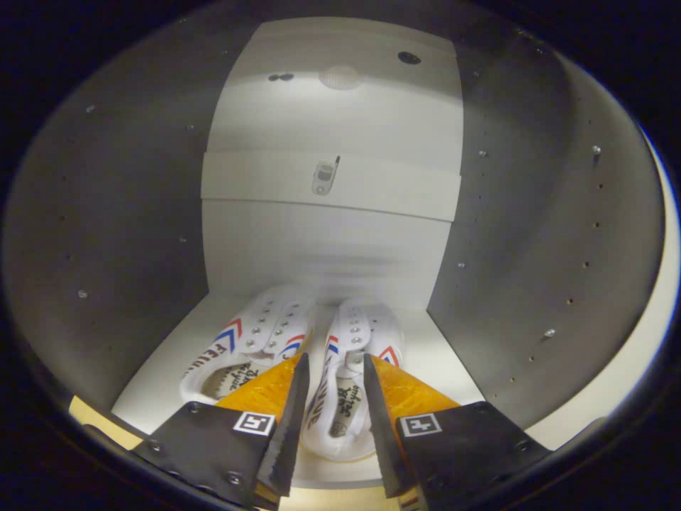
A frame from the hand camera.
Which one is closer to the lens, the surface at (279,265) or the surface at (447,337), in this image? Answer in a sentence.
Measured from the camera, the closer of the surface at (279,265) and the surface at (447,337) is the surface at (447,337).
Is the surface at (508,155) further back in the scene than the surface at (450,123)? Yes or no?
No.
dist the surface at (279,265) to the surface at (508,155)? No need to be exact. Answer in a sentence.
Going straight from the surface at (279,265) to the surface at (508,155) covers 32 cm.
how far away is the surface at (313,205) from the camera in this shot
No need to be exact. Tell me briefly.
The depth of the surface at (313,205) is 28 cm.
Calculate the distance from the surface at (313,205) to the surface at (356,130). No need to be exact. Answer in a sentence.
Taking depth into account, the surface at (313,205) and the surface at (356,130) are 13 cm apart.
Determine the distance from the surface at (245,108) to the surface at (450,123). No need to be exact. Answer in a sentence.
As the crow flies, the surface at (245,108) to the surface at (450,123) is 28 cm.
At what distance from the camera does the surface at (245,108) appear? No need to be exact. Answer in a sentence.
In camera coordinates, the surface at (245,108) has a depth of 23 cm.
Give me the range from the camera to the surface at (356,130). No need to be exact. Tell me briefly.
The depth of the surface at (356,130) is 25 cm.
